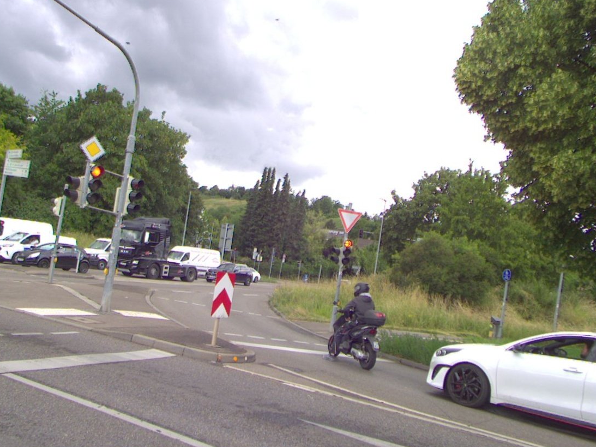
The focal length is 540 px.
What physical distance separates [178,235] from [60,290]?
49.4m

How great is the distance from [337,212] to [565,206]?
299 inches

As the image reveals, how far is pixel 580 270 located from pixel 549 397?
597 centimetres

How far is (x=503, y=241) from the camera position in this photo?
3359cm

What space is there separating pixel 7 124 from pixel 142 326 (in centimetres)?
5970

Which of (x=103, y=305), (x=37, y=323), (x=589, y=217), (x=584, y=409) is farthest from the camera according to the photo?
(x=103, y=305)

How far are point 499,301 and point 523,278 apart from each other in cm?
587

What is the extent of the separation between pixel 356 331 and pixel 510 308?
19.6 metres

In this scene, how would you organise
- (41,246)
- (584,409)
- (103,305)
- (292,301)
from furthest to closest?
(41,246)
(292,301)
(103,305)
(584,409)

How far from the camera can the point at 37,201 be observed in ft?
171

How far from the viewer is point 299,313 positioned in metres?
21.2

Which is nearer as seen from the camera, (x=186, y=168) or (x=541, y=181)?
(x=541, y=181)

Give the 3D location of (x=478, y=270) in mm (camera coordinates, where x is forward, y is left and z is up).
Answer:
(27236, -8844, -2250)

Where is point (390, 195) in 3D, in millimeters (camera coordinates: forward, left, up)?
(45811, -7609, 2157)

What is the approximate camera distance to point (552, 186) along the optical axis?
10.7 meters

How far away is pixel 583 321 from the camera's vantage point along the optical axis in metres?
28.8

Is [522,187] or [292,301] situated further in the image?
[292,301]

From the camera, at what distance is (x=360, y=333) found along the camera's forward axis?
10.7 metres

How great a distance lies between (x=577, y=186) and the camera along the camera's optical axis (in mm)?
10170

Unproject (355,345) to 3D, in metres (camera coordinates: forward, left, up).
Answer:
(10.96, -1.15, -2.40)

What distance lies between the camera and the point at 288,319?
2014 cm

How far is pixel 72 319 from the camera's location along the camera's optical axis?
10426 mm

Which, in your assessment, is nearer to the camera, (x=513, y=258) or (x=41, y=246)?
(x=41, y=246)
